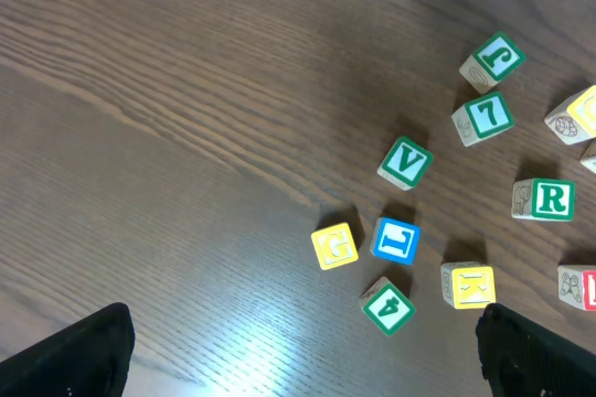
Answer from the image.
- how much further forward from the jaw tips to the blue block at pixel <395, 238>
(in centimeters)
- 16.0 centimetres
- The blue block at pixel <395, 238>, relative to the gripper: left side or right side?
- right
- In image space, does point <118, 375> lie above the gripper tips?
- no
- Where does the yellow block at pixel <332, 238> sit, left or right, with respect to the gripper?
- right
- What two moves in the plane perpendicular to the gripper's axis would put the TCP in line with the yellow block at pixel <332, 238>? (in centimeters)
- right 2.4 centimetres, down 7.7 centimetres
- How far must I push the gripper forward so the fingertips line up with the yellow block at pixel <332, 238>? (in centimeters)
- 16.4 centimetres
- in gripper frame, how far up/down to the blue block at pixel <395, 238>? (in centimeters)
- down 7.4 centimetres
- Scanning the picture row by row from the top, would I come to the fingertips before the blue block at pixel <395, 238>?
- no
